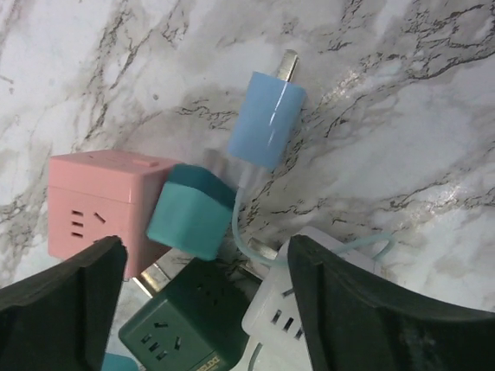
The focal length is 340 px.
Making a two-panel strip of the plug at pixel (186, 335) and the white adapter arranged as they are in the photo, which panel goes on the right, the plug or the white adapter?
the white adapter
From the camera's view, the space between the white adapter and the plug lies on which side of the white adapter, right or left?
left
